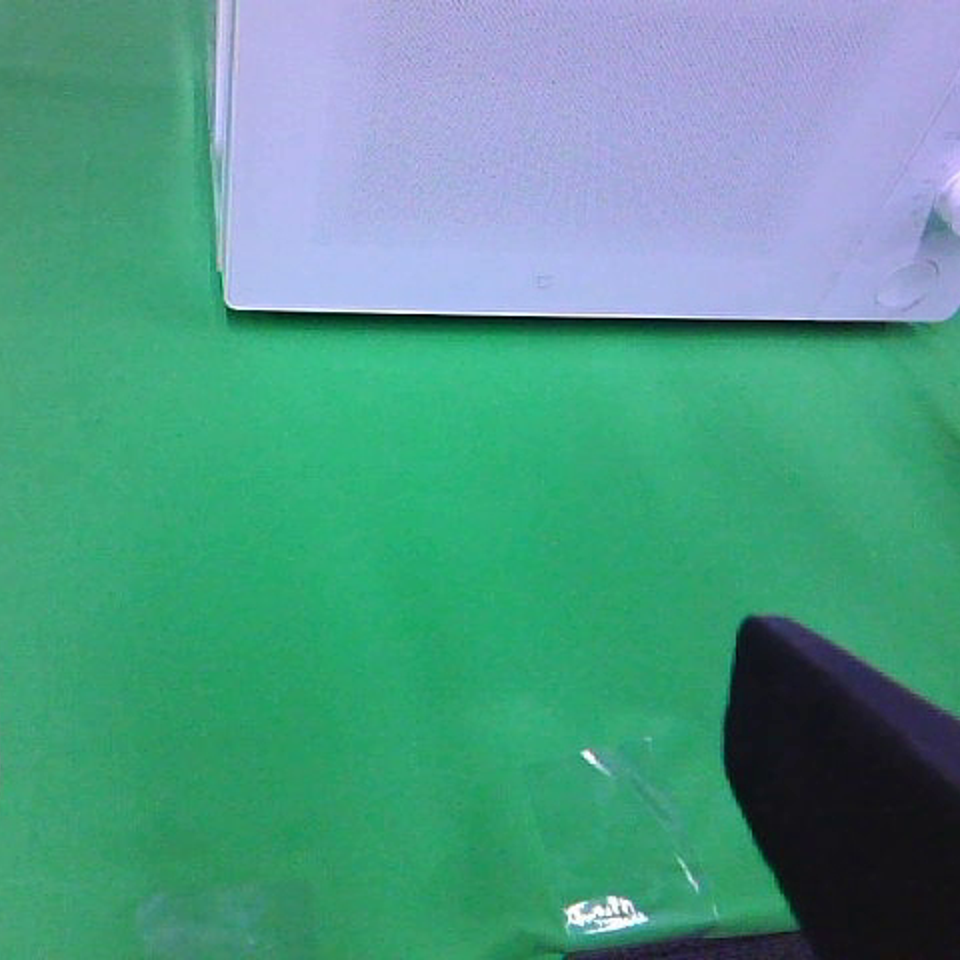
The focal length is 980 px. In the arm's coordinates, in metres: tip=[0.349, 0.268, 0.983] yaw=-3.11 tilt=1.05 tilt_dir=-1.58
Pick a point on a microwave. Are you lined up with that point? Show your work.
Microwave: pixel (591, 161)
Spot straight below the gripper: below the image
Gap right in the image ~ 0.118 m
Gap up in the image ~ 0.329 m
Image right, in the arm's axes = (cos(yaw), sin(yaw)) = (cos(-3.11), sin(-3.11)) = (-1.000, -0.032)
Image up, in the arm's axes = (-sin(yaw), cos(yaw)) = (0.032, -1.000)
Move = gap right * image right + gap up * image up = 0.118 * (-1.000, -0.032) + 0.329 * (0.032, -1.000) = (-0.107, -0.333) m
Target = tip + move = (0.349, 0.268) + (-0.107, -0.333) = (0.242, -0.065) m
Length of the move = sqrt((-0.107)**2 + (-0.333)**2) = 0.350 m
Lined up (within 0.02 m)? 0.350 >= 0.02, so no
